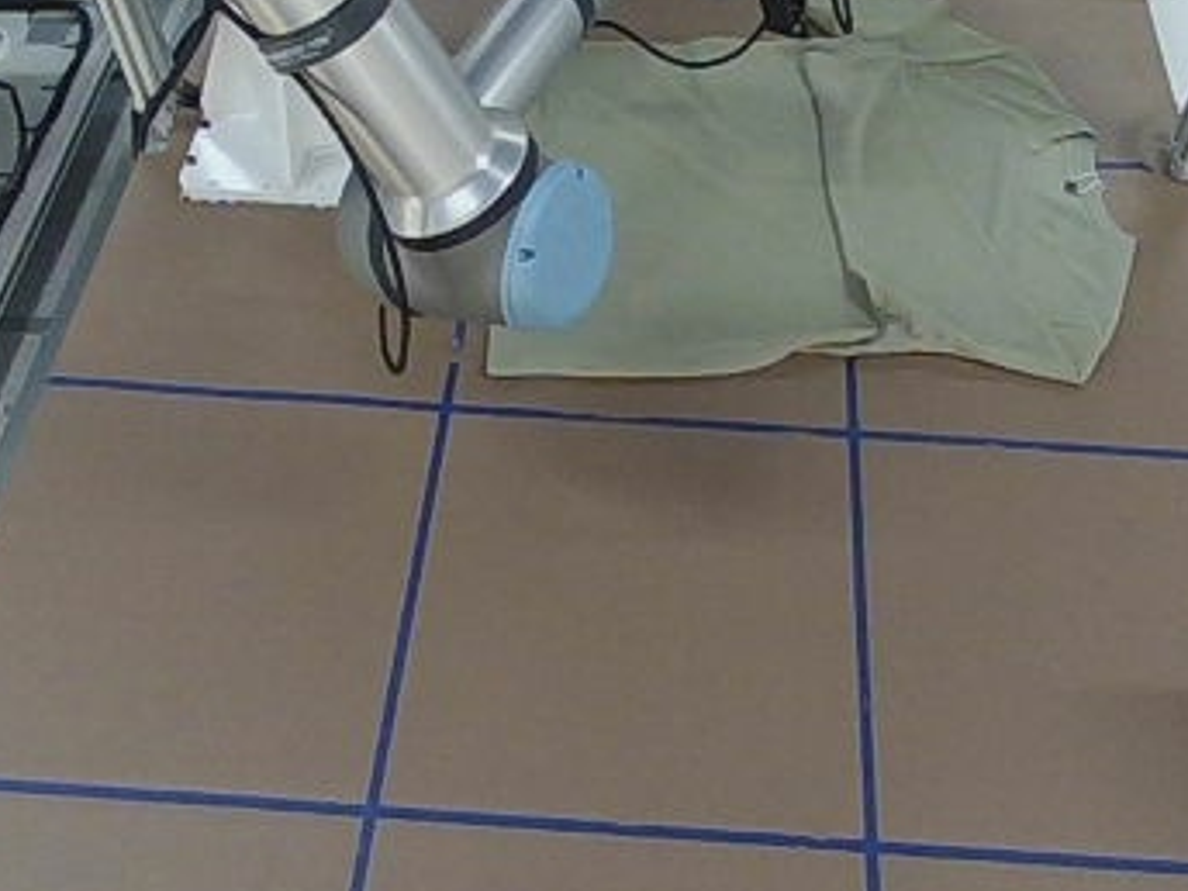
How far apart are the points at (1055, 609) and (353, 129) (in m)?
0.733
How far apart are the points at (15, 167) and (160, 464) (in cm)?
152.5
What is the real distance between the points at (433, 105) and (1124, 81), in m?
1.088
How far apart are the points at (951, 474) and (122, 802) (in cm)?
78.5
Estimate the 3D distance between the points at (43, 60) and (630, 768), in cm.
229.7
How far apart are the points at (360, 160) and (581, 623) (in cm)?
48.8
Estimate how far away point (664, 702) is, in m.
1.076
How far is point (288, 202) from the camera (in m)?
1.402
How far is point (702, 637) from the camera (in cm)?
111.5
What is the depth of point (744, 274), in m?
1.355
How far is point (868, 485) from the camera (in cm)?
120.7
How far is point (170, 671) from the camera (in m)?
1.091
